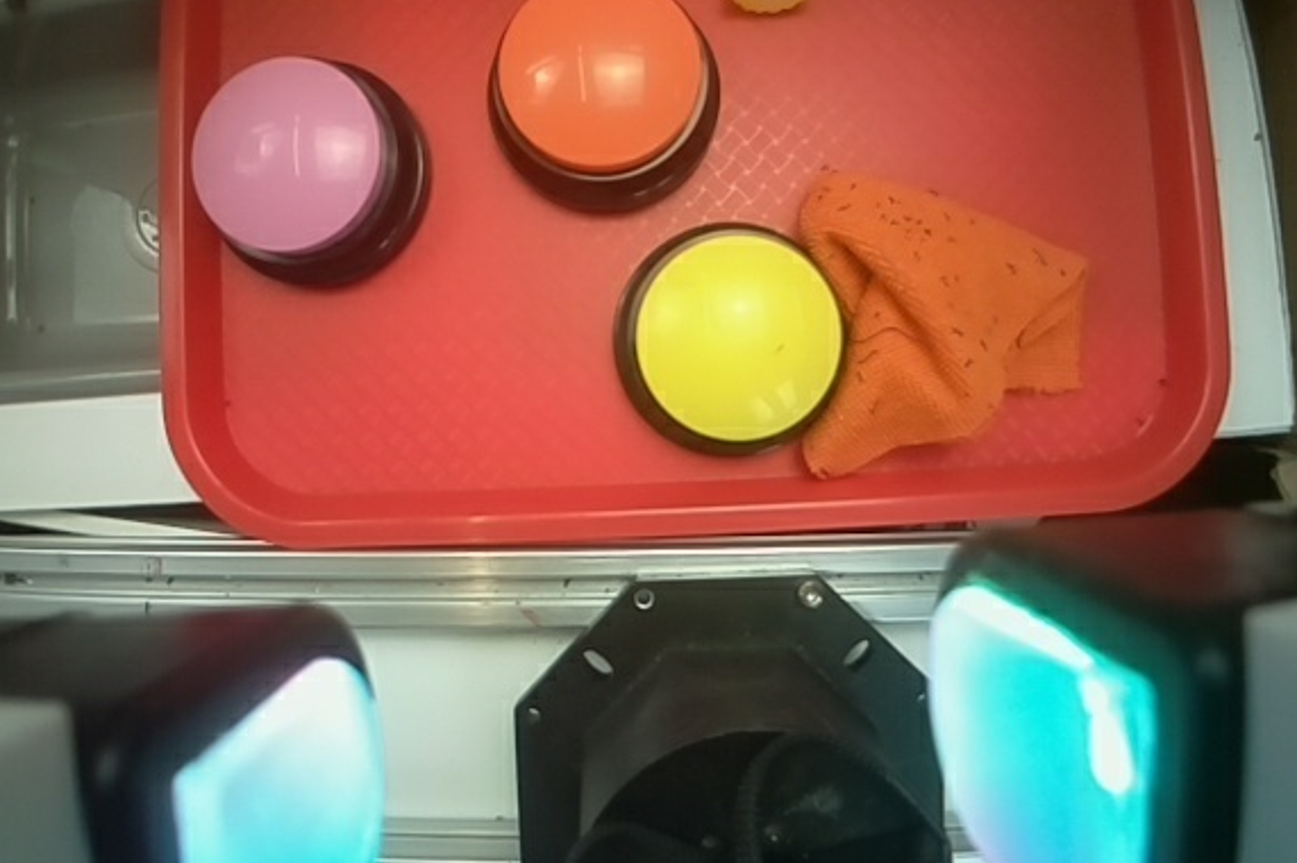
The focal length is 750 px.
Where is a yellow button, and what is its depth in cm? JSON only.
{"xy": [737, 339], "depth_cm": 25.7}
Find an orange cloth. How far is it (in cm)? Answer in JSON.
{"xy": [941, 314], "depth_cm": 25.2}
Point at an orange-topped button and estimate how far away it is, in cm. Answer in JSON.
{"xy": [605, 69], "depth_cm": 25.9}
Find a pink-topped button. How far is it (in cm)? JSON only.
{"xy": [296, 157], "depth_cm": 26.0}
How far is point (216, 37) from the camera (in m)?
0.288
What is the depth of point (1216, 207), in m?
0.283
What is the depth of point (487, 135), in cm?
28.9
